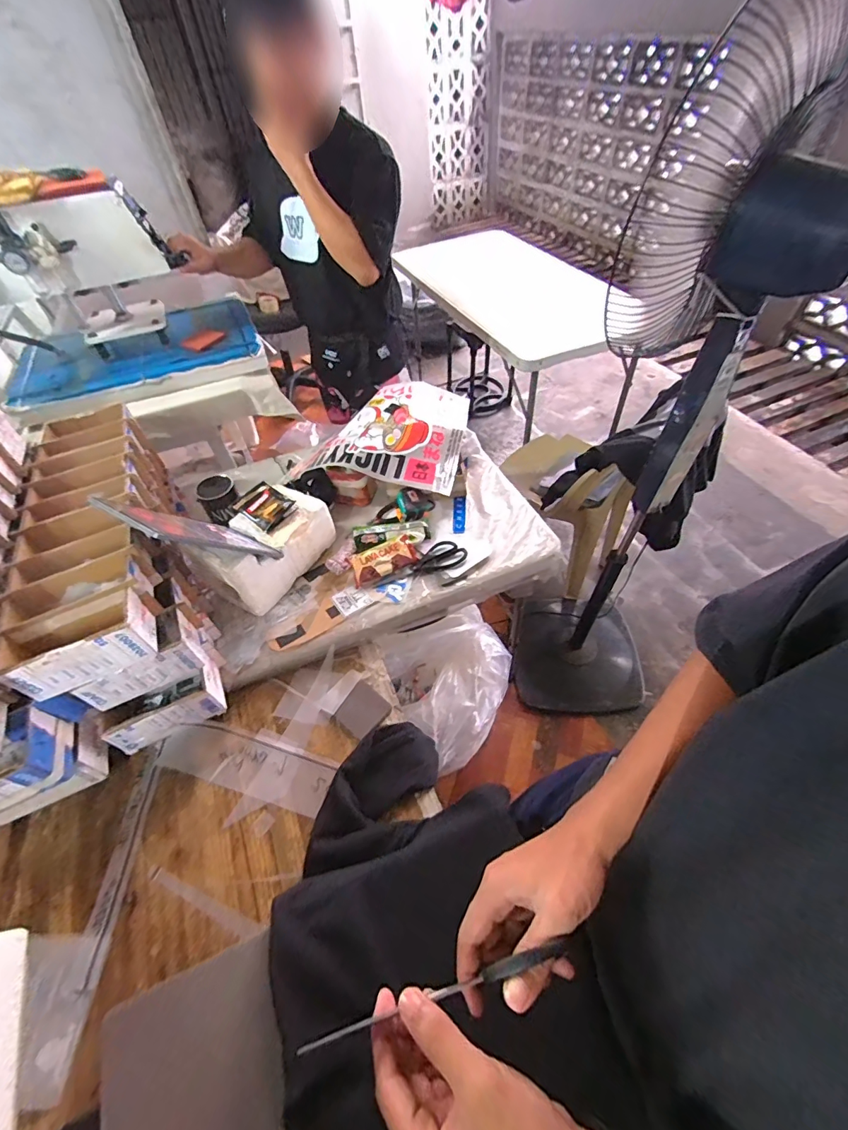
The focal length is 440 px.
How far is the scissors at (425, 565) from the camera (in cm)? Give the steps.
Edge pixels: (382, 577), (466, 558)
Physical span across the view ≈ 17.0 cm
Apparent span = sqrt((466 - 382)^2 + (577 - 558)^2) = 86 px
Distance from the camera = focal length * physical span / apparent span = 440 * 17.0 / 86 = 87.0 cm
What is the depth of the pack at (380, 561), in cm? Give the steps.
Edge pixels: (353, 575), (416, 548)
Physical span across the view ≈ 13.7 cm
Apparent span = sqrt((416 - 353)^2 + (575 - 548)^2) = 69 px
Distance from the camera = focal length * physical span / apparent span = 440 * 13.7 / 69 = 87.4 cm
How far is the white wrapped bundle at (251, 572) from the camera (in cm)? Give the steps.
Edge pixels: (221, 595), (317, 498)
Physical span across the view ≈ 26.3 cm
Apparent span = sqrt((317 - 221)^2 + (595 - 498)^2) = 136 px
Distance from the camera = focal length * physical span / apparent span = 440 * 26.3 / 136 = 85.1 cm
